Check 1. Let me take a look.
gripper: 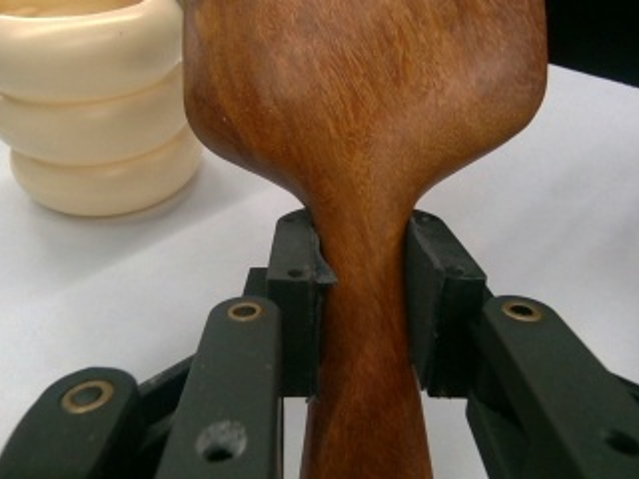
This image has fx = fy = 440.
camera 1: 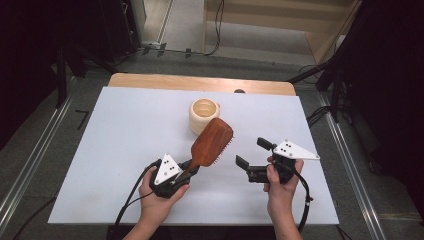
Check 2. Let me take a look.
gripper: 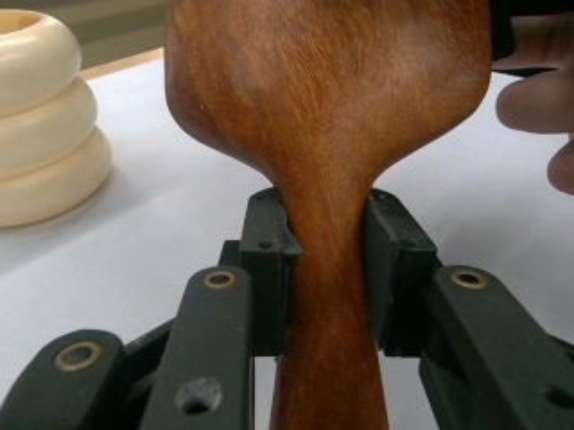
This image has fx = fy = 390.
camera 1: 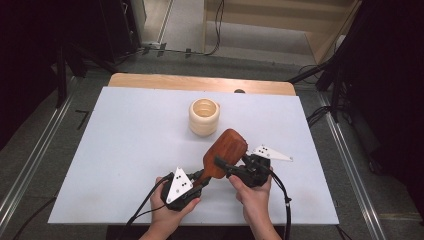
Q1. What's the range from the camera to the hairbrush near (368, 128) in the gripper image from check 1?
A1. 3.3 inches.

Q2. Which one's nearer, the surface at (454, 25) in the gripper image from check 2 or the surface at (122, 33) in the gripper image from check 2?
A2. The surface at (454, 25) in the gripper image from check 2.

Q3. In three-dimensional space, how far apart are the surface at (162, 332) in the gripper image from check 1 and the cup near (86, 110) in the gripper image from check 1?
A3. 4.2 inches.

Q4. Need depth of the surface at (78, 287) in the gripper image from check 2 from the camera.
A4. 7.5 inches.

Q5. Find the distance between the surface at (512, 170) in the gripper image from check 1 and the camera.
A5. 11.5 inches.

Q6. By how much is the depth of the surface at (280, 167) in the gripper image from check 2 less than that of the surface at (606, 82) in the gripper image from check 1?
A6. 12.5 inches.

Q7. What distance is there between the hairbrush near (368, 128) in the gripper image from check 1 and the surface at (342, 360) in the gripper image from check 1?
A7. 1.8 inches.

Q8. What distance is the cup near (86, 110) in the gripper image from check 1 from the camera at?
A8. 7.6 inches.

